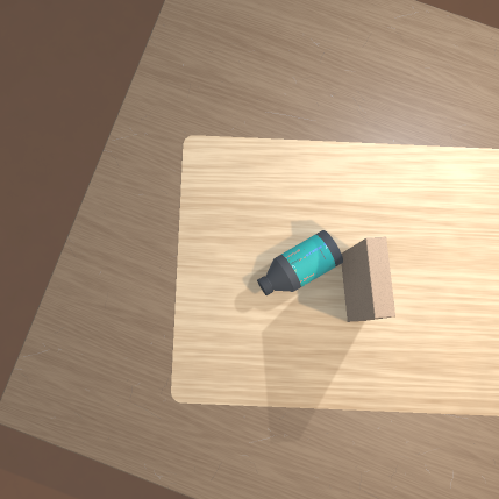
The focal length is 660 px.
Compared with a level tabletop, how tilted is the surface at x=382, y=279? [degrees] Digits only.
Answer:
0
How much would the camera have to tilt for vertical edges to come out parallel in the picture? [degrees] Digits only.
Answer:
81
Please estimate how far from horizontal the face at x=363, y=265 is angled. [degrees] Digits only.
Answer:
89
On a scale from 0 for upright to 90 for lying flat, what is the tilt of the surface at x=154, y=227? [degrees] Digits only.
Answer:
90
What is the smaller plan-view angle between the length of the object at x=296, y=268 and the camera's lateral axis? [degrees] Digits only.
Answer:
31
